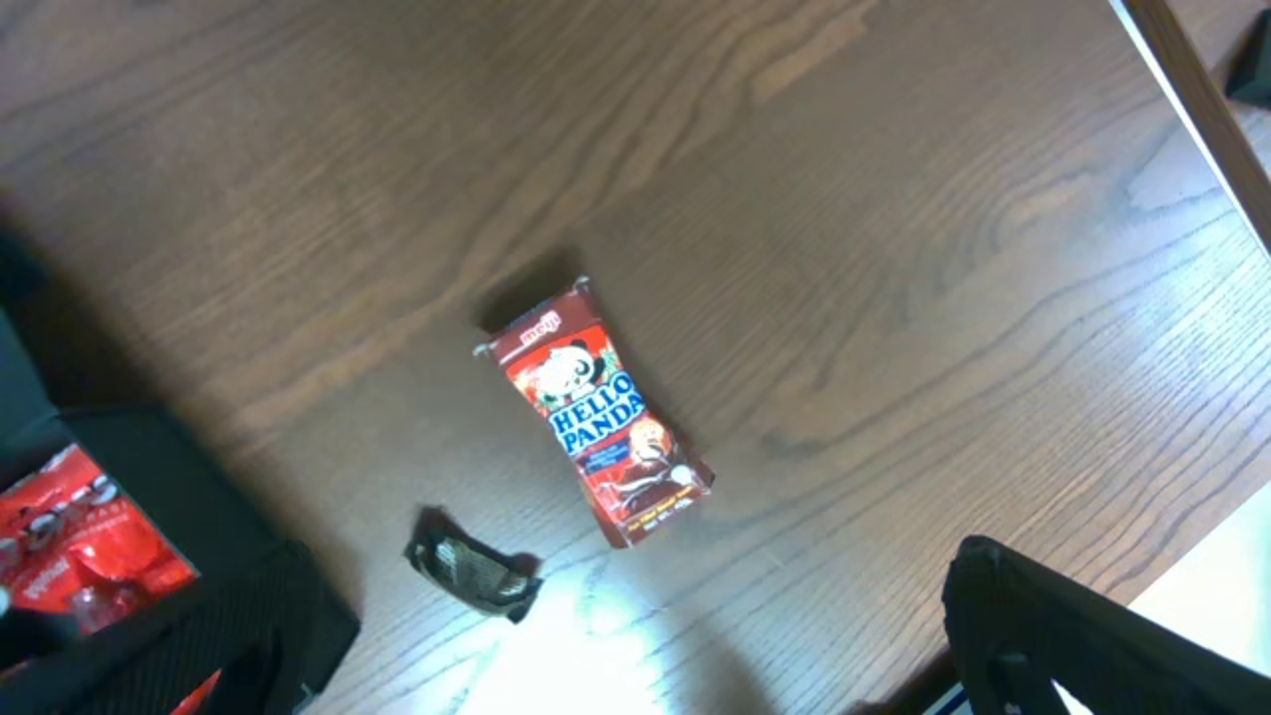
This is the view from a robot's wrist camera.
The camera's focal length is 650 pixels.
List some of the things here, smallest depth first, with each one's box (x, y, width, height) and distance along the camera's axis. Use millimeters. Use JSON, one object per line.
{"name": "red snack packet", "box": [0, 445, 218, 270], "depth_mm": 312}
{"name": "black box", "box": [0, 238, 359, 471], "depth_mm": 313}
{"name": "red snack packet", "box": [479, 278, 234, 270], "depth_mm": 364}
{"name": "black candy wrapper", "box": [405, 512, 137, 112], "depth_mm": 382}

